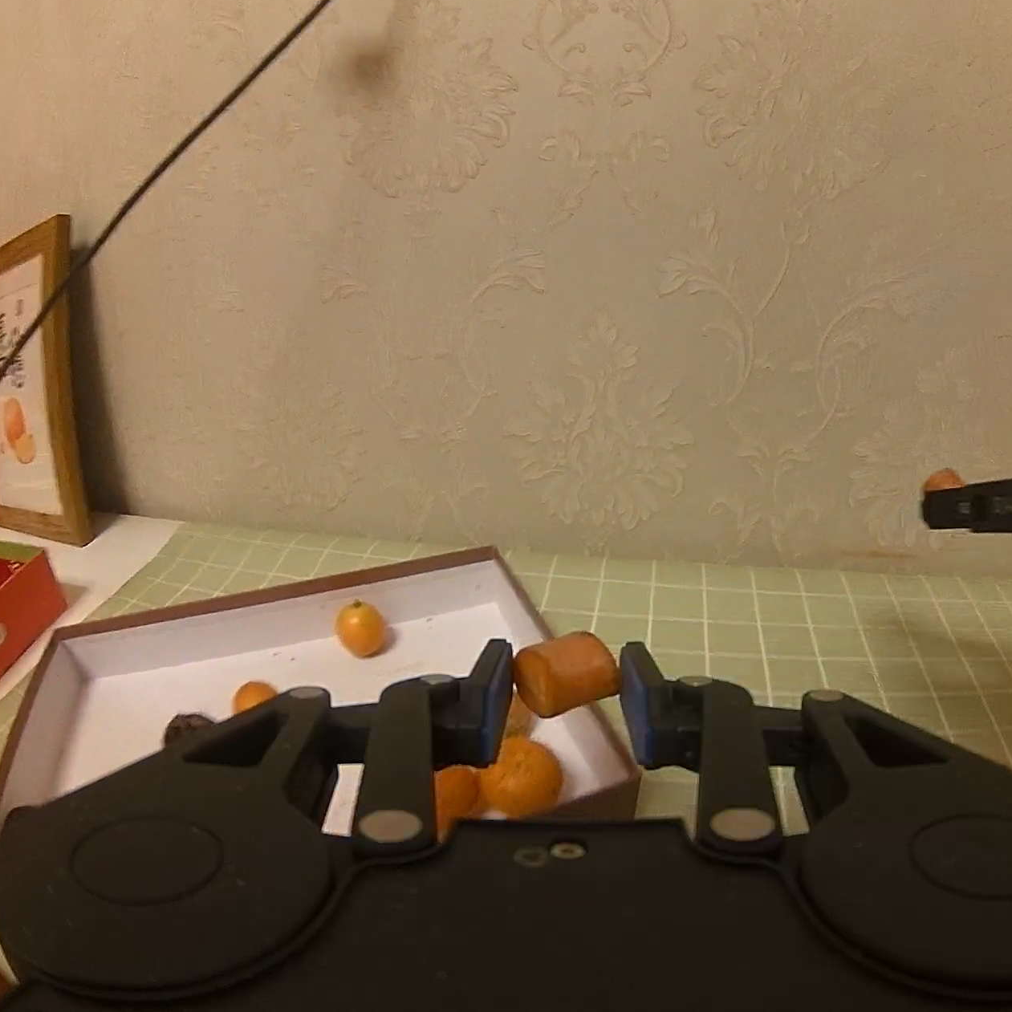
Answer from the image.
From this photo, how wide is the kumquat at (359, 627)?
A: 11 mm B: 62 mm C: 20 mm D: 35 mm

D

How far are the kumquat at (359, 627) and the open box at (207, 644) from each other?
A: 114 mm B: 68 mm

A

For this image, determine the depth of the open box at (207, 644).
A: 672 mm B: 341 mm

B

